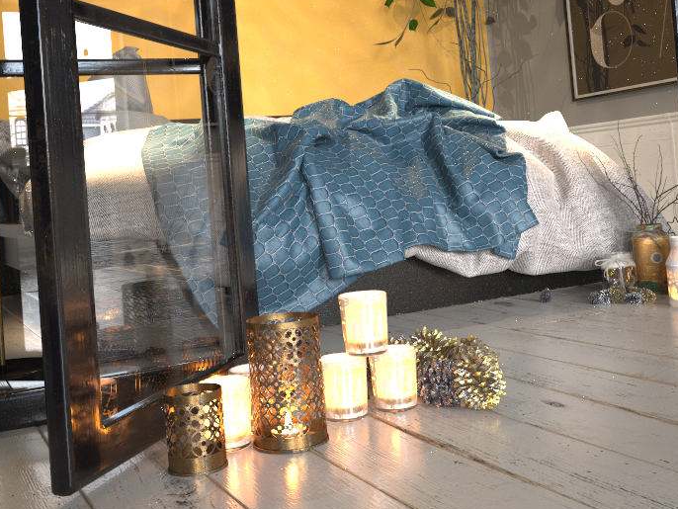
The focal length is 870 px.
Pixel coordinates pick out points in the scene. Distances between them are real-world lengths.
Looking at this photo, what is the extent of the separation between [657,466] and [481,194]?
1399 millimetres

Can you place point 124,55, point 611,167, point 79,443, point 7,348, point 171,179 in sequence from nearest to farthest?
point 79,443, point 124,55, point 171,179, point 7,348, point 611,167

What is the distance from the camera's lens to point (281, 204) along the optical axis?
2.21 metres

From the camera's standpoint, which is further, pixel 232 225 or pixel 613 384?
pixel 232 225

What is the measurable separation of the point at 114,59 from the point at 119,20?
0.21 feet

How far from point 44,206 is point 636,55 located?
12.1 feet

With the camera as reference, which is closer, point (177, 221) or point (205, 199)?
point (177, 221)

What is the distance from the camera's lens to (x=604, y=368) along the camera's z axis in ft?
5.48

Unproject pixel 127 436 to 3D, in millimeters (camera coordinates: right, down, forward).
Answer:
(-303, 258, 1294)

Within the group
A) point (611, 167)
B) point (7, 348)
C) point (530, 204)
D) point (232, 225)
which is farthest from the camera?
point (611, 167)

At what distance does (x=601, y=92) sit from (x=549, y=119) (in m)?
1.76

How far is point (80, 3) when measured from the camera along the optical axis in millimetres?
1214

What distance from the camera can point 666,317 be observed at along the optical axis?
2137mm

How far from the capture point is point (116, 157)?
4.27 feet

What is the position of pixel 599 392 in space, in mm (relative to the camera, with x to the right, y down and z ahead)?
(435, 229, 1497)

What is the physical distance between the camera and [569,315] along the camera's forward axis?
2276 mm

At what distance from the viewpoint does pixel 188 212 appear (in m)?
1.51

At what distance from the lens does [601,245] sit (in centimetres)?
259

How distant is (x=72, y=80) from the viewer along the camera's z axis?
3.88 ft

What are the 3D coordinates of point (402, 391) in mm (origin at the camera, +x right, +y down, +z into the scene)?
(104, 223, 1468)

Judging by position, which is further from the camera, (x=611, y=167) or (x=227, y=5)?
(x=611, y=167)

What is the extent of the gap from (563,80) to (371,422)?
12.1 feet

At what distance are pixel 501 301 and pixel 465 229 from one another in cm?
28
